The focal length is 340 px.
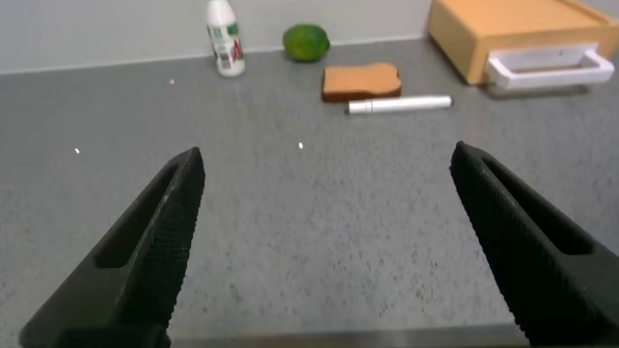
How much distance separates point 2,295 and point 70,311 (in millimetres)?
353

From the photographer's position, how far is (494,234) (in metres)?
0.092

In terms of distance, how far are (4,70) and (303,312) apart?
82.4cm

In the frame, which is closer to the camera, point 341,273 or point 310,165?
point 341,273

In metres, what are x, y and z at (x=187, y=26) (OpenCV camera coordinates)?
(-0.237, -0.286, 0.638)

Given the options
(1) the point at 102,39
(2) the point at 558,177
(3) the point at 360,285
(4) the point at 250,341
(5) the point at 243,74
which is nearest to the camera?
(4) the point at 250,341

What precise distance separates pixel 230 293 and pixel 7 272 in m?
0.228

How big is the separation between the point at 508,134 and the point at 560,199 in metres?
0.111

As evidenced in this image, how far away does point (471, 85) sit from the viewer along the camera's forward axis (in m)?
0.514

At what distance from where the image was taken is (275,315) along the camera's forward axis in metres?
0.275

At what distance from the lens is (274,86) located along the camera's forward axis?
0.558 metres

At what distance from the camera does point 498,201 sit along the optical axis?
0.090 meters

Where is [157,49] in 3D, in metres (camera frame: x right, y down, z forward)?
(-0.308, -0.252, 0.665)

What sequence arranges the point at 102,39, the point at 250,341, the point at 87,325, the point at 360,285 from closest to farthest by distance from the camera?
the point at 87,325 → the point at 250,341 → the point at 360,285 → the point at 102,39

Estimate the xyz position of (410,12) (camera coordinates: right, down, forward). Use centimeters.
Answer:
(19.1, -30.4, 63.2)

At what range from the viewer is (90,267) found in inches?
2.68

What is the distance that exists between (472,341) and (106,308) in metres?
0.269

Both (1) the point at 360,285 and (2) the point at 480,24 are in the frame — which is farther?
(2) the point at 480,24

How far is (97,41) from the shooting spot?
0.649 metres

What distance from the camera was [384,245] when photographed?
31.8 cm

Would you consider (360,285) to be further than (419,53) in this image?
No

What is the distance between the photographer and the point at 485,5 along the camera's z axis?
54.7 cm

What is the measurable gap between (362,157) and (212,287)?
226 mm
